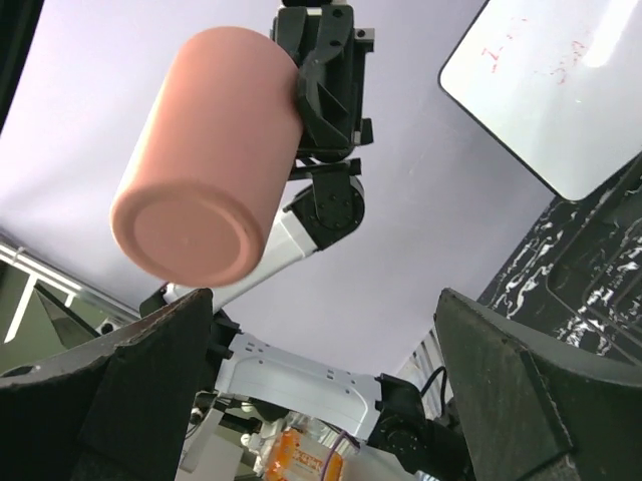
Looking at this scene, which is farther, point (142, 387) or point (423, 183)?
point (423, 183)

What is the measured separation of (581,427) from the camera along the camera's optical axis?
63mm

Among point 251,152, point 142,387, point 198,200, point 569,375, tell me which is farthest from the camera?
point 251,152

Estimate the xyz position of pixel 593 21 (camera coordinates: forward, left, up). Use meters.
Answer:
(0.480, -0.331, 0.276)

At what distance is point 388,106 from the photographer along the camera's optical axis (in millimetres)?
682

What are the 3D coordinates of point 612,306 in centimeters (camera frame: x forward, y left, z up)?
(42.9, -31.8, -6.8)

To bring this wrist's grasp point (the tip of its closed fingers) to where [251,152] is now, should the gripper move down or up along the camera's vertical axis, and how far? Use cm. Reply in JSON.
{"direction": "up", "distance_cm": 5.8}

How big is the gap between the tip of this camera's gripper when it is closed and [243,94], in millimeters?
101

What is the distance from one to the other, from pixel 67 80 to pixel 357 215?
0.659 m

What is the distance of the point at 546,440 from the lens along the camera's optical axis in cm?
7.3

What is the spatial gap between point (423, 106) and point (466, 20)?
0.483ft

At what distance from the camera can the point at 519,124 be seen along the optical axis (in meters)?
0.568

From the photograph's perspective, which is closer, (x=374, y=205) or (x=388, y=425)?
(x=388, y=425)

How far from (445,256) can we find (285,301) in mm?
330

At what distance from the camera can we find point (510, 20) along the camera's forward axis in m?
0.542

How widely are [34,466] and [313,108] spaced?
0.195 meters

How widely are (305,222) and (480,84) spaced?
0.395 meters

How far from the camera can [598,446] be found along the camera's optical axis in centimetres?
6.0

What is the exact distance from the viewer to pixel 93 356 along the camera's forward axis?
8.1cm

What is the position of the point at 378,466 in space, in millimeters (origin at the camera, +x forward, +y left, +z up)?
(699, -96, -398)

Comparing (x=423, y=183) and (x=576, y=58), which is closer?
(x=576, y=58)

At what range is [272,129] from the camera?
185 mm

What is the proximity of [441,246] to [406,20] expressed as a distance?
1.302 feet

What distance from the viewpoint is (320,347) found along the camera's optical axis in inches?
32.72

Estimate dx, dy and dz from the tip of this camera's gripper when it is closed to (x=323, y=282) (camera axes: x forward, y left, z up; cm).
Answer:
(63.8, 0.1, -5.5)

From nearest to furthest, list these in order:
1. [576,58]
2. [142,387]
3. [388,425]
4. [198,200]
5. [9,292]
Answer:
1. [142,387]
2. [198,200]
3. [388,425]
4. [576,58]
5. [9,292]

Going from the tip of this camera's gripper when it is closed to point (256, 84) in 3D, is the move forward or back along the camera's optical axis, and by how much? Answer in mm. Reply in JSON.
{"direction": "forward", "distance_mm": 41}
